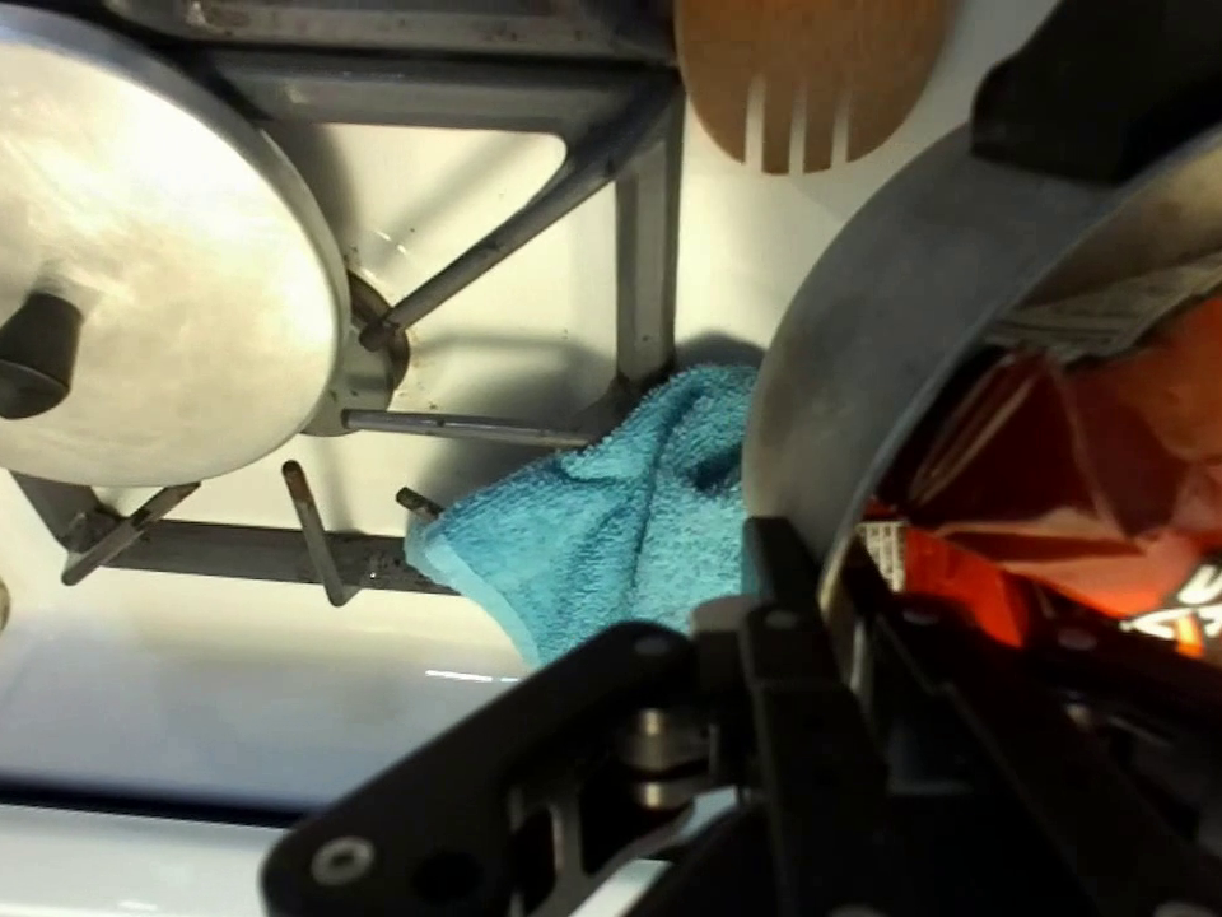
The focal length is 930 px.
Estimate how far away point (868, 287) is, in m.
0.15
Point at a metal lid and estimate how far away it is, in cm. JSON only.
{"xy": [183, 241], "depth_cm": 23.9}
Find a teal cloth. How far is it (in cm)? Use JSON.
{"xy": [616, 522], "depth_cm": 31.3}
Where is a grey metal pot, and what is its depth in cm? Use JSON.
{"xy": [896, 293], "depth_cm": 14.1}
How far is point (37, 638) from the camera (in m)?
0.44
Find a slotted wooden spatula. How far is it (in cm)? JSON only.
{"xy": [807, 77], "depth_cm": 23.3}
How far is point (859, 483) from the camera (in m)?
0.13
